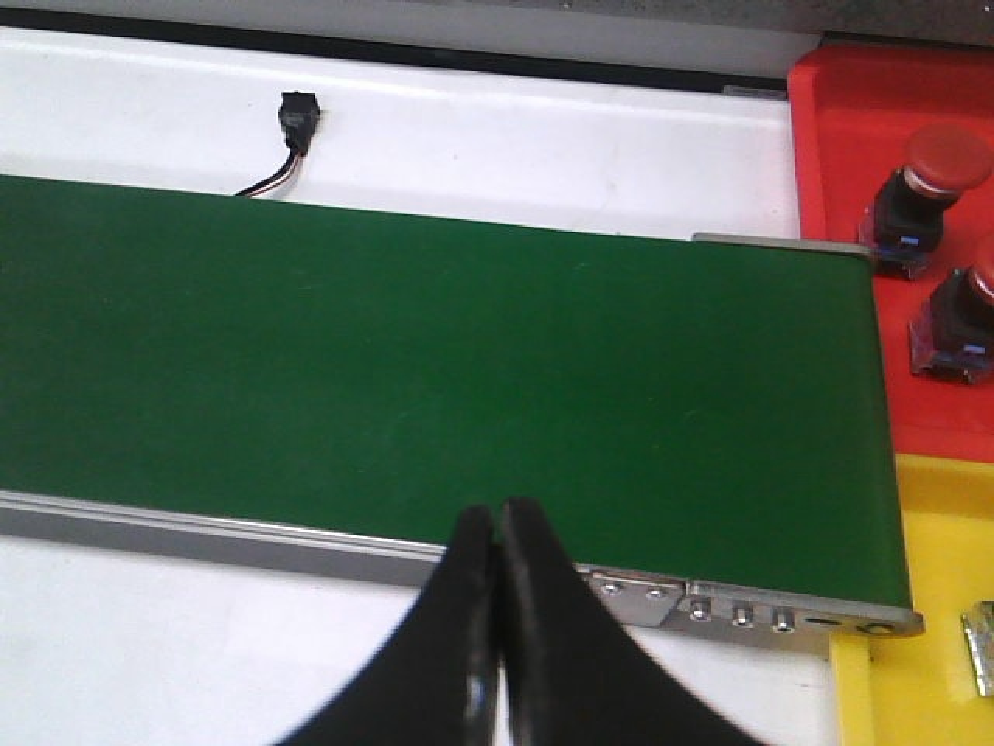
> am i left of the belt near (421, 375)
No.
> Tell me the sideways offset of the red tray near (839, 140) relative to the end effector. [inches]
Right by 8.0 inches.
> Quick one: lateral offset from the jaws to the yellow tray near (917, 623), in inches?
Right by 5.5 inches.
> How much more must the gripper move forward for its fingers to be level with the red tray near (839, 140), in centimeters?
~36.6 centimeters.
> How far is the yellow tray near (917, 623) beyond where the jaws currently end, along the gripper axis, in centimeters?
~10.9 centimeters.
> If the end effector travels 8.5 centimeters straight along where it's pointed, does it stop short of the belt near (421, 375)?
Yes.
